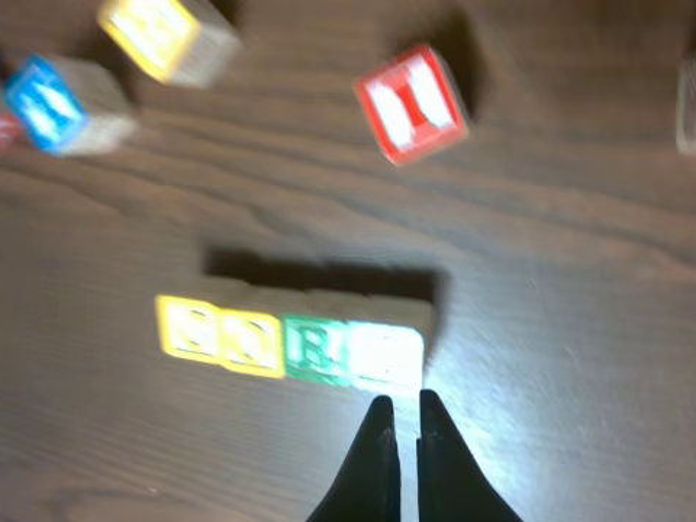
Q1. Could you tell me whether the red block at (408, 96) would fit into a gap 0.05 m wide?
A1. yes

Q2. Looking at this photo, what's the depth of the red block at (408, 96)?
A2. Depth: 0.160 m.

